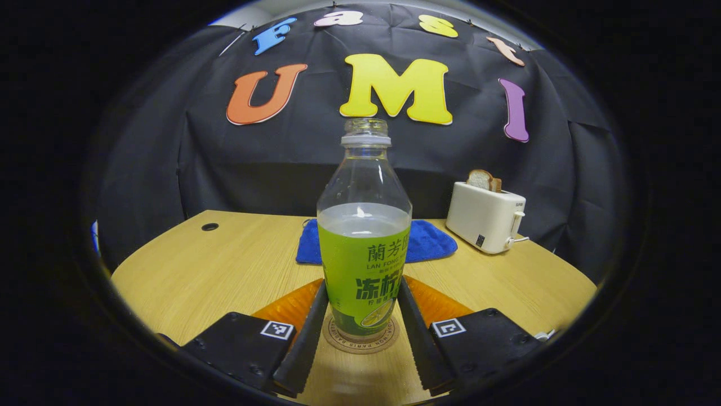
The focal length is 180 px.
the point at (493, 234) vs the round coaster located at (360, 341) nearer camera:
the round coaster located at (360, 341)
est. distance the blue cloth located at (431, 242) to the white toaster located at (487, 217):
13cm
distance camera to the white toaster located at (487, 217):
29cm
the point at (426, 325) distance from viewpoint:
6cm
